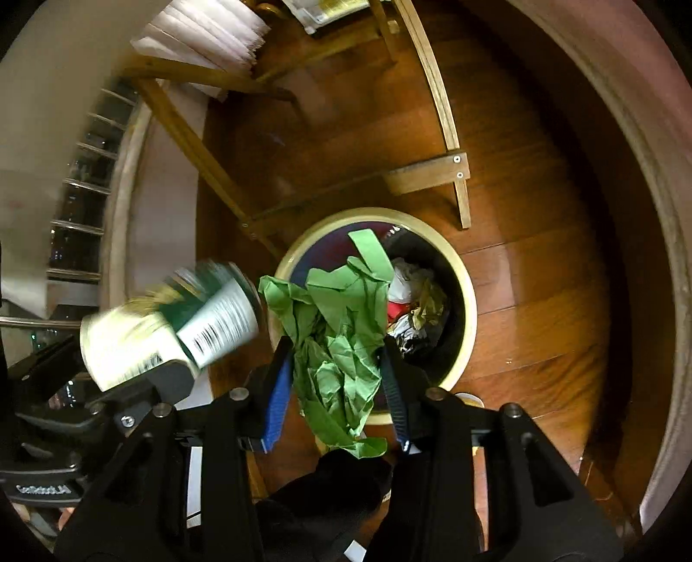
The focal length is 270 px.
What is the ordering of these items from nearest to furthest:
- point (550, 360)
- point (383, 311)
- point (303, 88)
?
point (383, 311) < point (550, 360) < point (303, 88)

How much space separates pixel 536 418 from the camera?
357mm

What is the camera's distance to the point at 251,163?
0.706 meters

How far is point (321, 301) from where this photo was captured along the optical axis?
10.5 centimetres

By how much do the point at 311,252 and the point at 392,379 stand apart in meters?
0.244

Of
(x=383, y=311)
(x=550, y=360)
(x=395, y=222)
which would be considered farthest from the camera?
(x=550, y=360)

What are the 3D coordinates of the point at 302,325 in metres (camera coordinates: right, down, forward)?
(-0.015, 0.022, 0.109)

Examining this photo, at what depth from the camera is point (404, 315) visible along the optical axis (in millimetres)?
435

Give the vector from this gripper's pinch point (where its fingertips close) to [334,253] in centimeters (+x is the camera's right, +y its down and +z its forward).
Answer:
(-0.8, -6.1, 22.5)

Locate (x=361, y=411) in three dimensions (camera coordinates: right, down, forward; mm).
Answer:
(9, 59, 102)

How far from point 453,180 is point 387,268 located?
31.4cm

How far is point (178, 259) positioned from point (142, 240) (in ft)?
0.383

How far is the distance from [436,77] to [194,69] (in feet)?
1.311

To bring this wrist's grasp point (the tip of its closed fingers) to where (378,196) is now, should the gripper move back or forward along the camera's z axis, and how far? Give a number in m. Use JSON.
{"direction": "forward", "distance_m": 0.269}

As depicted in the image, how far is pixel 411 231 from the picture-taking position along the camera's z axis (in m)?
0.285

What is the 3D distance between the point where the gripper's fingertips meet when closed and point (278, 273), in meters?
0.207

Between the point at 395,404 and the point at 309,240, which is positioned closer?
the point at 395,404

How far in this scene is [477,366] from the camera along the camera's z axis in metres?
0.425

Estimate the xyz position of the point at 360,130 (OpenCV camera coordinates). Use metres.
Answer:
(0.050, -0.341, 0.576)

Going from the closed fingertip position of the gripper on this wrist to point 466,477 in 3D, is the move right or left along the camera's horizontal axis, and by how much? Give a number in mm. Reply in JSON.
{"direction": "right", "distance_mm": 27}

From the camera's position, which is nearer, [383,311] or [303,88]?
[383,311]

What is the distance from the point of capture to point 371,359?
106 millimetres

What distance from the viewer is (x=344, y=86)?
60.5 centimetres

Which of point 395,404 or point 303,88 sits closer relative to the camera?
point 395,404

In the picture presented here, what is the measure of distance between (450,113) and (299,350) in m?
0.342

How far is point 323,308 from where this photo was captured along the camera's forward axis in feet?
0.342

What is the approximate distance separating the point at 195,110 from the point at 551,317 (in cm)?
113.7
